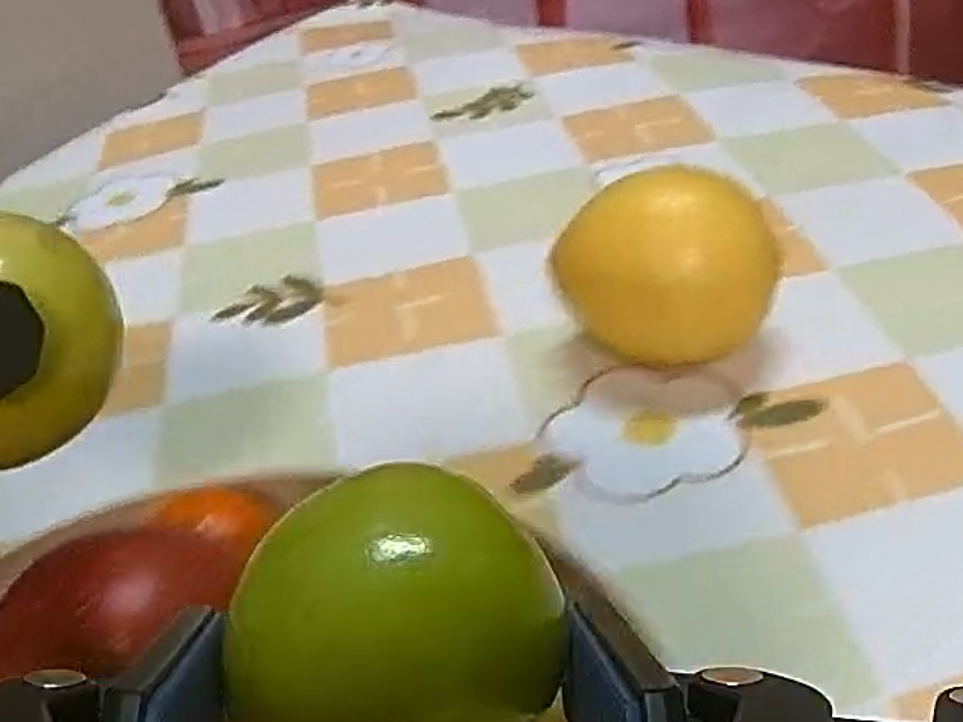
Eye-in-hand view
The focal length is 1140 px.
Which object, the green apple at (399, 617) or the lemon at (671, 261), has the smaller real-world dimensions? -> The green apple
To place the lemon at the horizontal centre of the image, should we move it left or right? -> Left
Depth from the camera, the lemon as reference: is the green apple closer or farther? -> Closer
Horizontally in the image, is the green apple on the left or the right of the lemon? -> Left
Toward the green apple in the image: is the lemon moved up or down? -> Down
